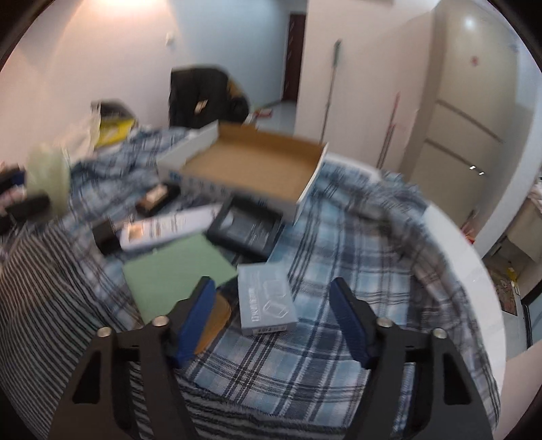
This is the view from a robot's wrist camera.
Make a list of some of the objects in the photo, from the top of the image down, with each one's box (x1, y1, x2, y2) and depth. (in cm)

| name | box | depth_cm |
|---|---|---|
| black jacket | [169, 67, 249, 129] | 126.1 |
| mop | [376, 92, 401, 170] | 107.3 |
| yellow package | [95, 119, 136, 149] | 45.2 |
| open cardboard box | [157, 123, 327, 223] | 34.3 |
| plaid cloth | [0, 130, 500, 440] | 13.3 |
| small black box | [136, 184, 180, 217] | 26.2 |
| small black box | [207, 196, 283, 263] | 22.7 |
| green square board | [123, 235, 237, 324] | 15.9 |
| light blue box | [237, 263, 298, 336] | 16.5 |

